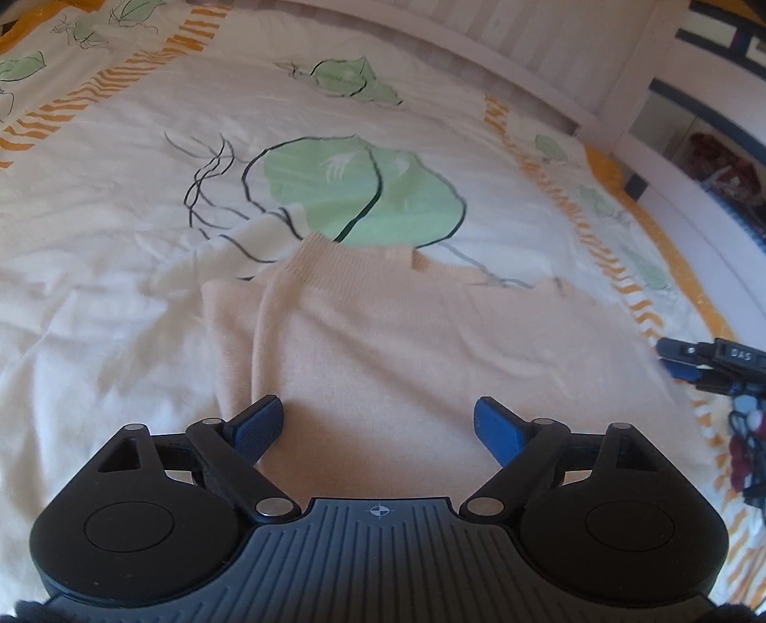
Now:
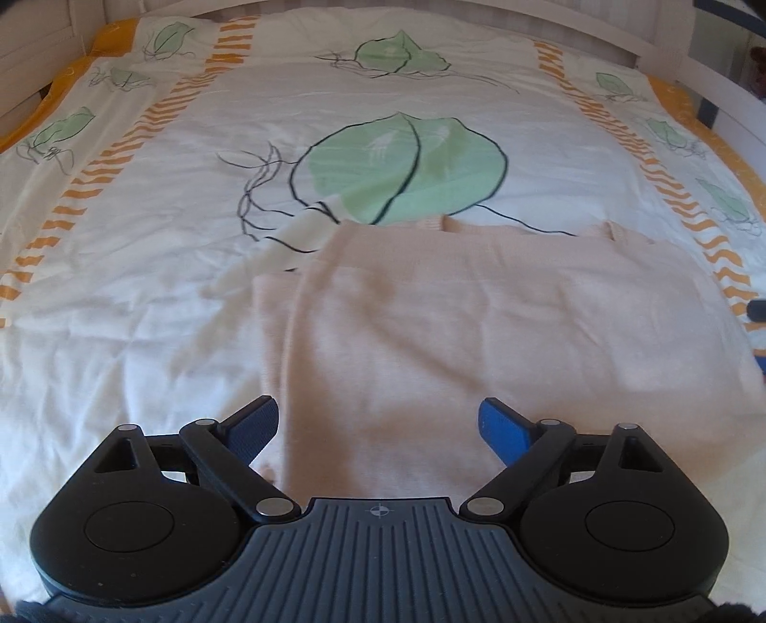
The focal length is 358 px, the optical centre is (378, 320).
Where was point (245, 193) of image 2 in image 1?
[194, 182]
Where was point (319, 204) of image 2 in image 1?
[281, 210]
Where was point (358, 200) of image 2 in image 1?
[320, 214]
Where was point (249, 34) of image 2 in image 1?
[216, 23]
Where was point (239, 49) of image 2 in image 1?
[202, 36]
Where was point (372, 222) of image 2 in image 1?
[335, 240]
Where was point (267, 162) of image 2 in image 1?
[218, 155]
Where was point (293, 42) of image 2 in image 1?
[257, 43]
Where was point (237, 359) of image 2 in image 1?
[182, 379]
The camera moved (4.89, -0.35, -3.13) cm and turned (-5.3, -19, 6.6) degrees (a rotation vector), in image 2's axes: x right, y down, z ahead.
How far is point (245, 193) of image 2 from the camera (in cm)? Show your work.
Same point in image 1: (194, 182)
Lens distortion: too large to triangulate
Depth ≈ 30.7 cm
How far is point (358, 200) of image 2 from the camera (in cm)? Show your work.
Same point in image 1: (320, 214)
Lens distortion: small
With the camera's turn undone = (320, 214) rotated by (5.3, 19, -6.6) degrees = (425, 178)
Parallax in x = 425 - 358 = 67 px
Pixels from centre = 425 - 378 = 47 px
Depth = (focal length · move right - pixels from centre · move ahead) / parallax = (358 · 4.89 - 47 · (-3.13)) / 67 = (1750.62 - (-147.11)) / 67 = 1897.73 / 67 = 28.3 cm
